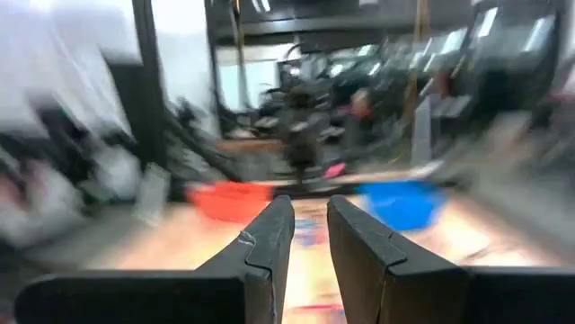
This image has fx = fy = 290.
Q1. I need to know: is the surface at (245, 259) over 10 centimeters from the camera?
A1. No.

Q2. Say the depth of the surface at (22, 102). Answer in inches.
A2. Somewhere near 33.3 inches.

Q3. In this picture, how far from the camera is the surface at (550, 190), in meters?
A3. About 2.740 meters from the camera.

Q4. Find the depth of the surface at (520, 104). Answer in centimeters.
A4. 321.3 centimeters or so.

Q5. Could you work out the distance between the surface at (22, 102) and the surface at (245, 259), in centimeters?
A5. About 110.8 centimeters, straight-line.

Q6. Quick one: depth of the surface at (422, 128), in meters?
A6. Looks like 3.645 meters.

